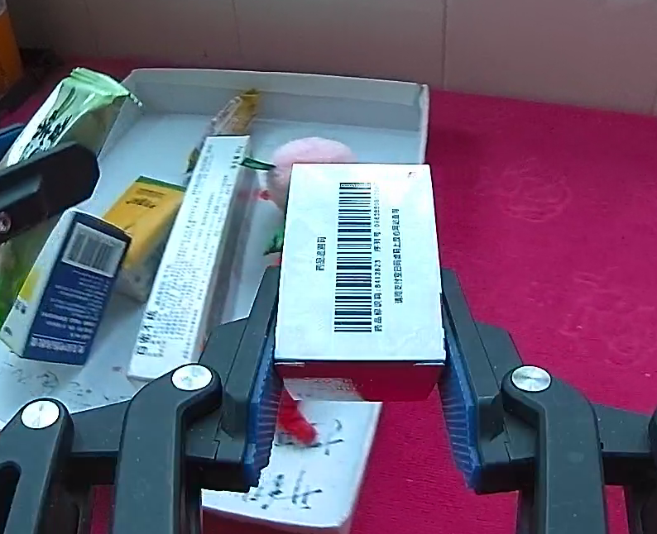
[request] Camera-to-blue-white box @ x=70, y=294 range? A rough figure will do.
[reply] Depth: 23 cm.
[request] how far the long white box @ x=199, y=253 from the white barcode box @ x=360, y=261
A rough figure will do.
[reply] Roughly 16 cm in a straight line.
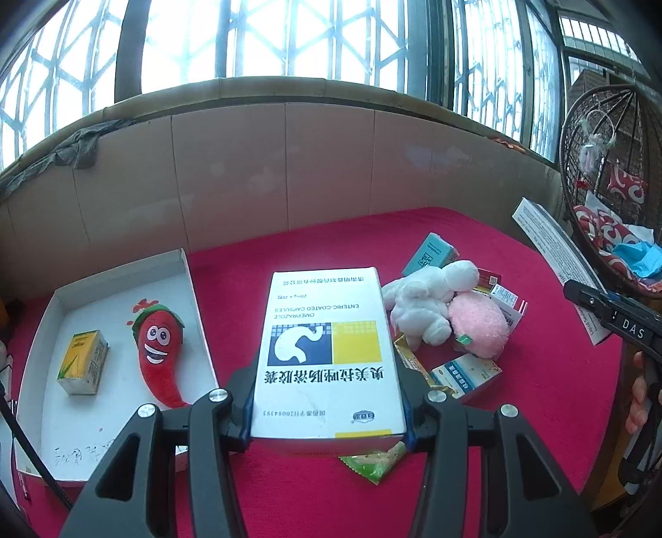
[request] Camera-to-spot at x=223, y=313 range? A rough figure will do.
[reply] Depth: 29 cm.
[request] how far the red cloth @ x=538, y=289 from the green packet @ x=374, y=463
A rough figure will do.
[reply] Roughly 40 cm in a straight line.
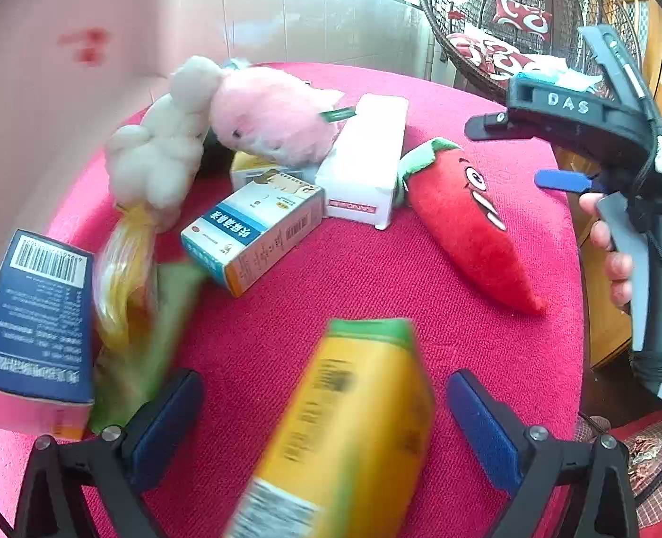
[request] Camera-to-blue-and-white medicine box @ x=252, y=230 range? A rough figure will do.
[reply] Depth: 13 cm.
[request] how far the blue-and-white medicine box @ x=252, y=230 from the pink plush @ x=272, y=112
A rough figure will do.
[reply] Roughly 7 cm in a straight line.
